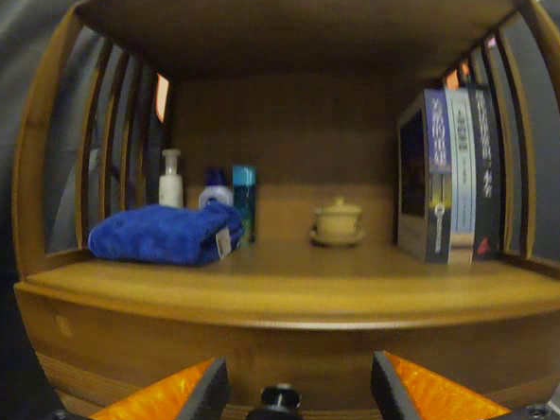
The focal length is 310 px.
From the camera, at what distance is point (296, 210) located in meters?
0.559

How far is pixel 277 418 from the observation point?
0.452ft

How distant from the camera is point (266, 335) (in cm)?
17.9

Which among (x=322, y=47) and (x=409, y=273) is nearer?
(x=409, y=273)

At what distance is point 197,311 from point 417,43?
52.5cm

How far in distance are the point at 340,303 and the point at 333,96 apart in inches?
18.95

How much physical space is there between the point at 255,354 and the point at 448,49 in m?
0.559

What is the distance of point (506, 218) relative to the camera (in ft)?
1.032

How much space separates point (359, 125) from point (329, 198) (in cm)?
16.9

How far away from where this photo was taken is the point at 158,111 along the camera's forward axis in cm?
55.1

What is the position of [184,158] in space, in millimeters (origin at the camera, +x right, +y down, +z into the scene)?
(-188, -119, 587)

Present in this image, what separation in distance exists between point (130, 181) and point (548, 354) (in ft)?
1.941

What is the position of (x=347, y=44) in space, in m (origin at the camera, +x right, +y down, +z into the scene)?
(0.105, -0.321, 0.441)

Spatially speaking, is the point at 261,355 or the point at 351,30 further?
the point at 351,30

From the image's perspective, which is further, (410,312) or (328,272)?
(328,272)

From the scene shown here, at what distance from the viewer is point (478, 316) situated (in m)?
0.167

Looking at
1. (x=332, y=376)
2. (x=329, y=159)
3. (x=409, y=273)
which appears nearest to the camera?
(x=332, y=376)

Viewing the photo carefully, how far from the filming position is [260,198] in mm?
567

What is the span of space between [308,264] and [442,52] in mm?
462

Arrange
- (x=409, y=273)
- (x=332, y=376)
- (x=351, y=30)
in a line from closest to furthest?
(x=332, y=376)
(x=409, y=273)
(x=351, y=30)

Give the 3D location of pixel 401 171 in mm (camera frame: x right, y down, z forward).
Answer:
(197, -76, 478)

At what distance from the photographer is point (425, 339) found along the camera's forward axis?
167mm

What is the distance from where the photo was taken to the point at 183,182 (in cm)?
58.4
